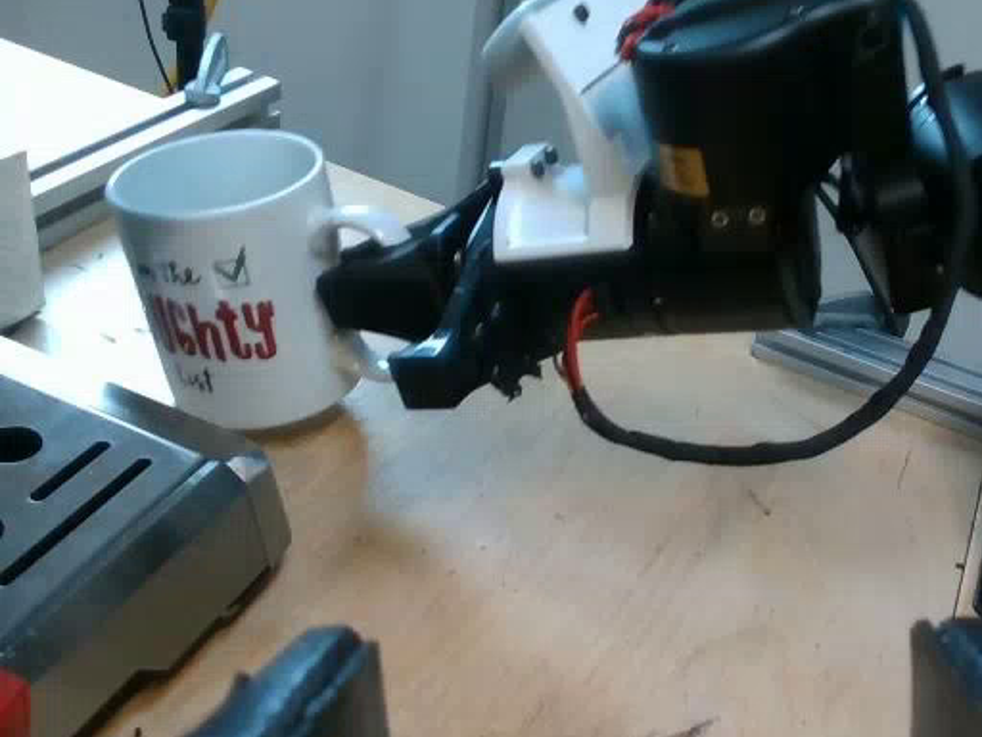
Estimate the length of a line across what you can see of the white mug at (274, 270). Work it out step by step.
Physical span ≈ 12.1 cm
Edge pixels: (229, 131), (321, 410)
Span in the image = √((321 − 229)² + (410 − 131)²) = 294 px
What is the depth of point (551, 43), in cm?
34.8
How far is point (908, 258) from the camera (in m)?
0.349
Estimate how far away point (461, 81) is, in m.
1.460
